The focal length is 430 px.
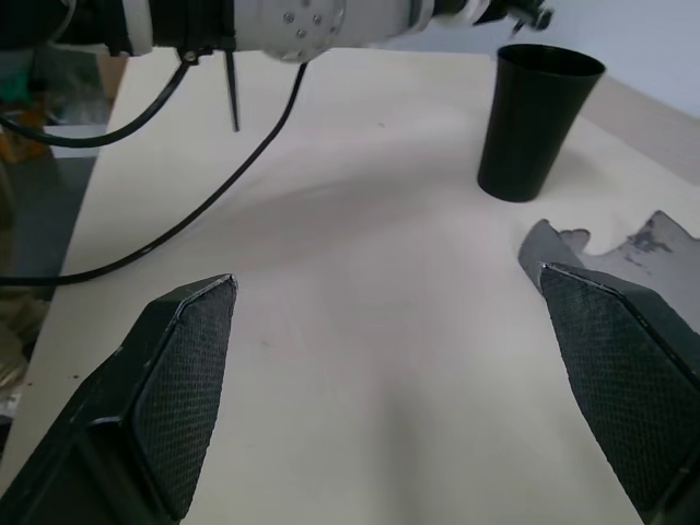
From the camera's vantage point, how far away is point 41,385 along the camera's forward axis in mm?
219

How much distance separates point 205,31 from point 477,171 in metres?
0.289

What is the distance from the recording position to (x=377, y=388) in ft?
0.747

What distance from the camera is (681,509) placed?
63mm

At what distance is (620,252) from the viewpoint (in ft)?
1.073

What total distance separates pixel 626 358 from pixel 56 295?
29.5cm

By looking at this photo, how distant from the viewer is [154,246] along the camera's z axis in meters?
0.299

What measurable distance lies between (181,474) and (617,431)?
0.072m

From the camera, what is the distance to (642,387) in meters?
0.067

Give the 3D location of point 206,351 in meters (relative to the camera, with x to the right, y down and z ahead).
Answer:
(-0.026, 0.017, 0.081)

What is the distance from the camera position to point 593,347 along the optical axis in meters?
0.080

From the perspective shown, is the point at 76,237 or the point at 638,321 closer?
the point at 638,321

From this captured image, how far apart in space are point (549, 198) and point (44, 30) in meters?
0.385

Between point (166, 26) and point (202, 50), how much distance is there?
0.074 ft

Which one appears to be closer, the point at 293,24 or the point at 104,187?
the point at 293,24

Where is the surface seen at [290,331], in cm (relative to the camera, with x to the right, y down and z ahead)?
(-3.2, 4.1, 25.3)

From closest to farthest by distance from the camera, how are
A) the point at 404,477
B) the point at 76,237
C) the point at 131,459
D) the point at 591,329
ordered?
1. the point at 131,459
2. the point at 591,329
3. the point at 404,477
4. the point at 76,237

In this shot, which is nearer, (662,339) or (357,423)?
(662,339)

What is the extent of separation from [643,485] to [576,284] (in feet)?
0.118

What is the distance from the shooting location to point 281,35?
23.3 cm

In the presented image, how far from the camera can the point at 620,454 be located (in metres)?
0.071

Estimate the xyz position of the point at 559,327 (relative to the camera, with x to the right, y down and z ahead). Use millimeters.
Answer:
(46, 14, 93)

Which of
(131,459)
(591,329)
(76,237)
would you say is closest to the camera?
(131,459)
